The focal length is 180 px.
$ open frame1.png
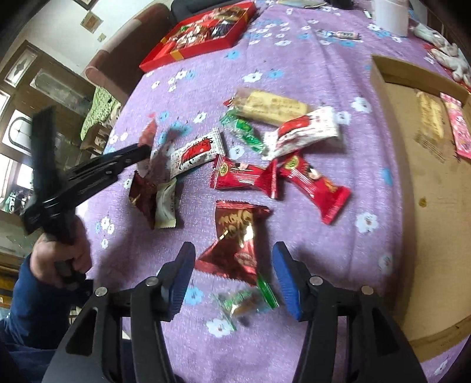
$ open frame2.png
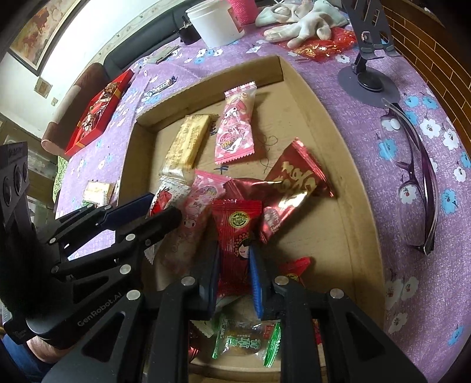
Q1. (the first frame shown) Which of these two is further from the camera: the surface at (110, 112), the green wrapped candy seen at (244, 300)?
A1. The surface at (110, 112)

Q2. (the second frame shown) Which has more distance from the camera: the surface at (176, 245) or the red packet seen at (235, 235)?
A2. The surface at (176, 245)

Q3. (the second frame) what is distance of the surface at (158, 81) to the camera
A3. 12.0 inches

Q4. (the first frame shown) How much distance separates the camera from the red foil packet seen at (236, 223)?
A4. 5.6 inches

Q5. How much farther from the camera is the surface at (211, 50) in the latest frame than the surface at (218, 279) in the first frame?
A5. 4.1 inches

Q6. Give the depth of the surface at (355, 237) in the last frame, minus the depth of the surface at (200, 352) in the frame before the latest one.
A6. -1.5 inches

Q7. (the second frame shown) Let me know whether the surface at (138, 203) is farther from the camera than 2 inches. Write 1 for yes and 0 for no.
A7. 1

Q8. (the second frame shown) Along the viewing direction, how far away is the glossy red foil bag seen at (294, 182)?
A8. 4.5 inches

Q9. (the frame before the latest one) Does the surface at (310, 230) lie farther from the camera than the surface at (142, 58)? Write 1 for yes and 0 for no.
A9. 0

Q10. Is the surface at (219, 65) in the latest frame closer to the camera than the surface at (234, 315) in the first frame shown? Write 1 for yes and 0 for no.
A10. 0

